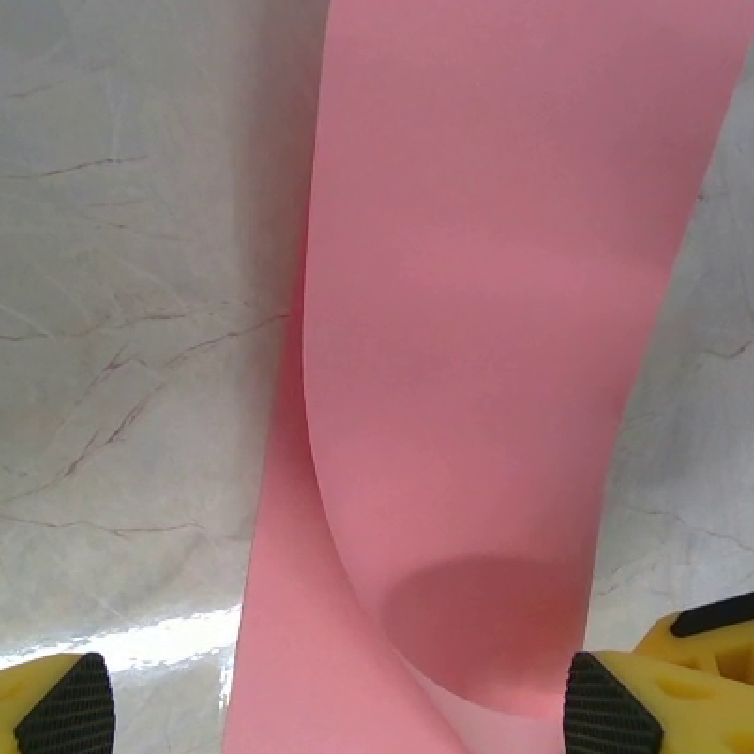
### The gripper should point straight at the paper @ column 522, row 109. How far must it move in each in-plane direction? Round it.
4 cm to the right and 6 cm up.

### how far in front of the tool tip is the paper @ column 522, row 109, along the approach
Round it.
About 11 cm.

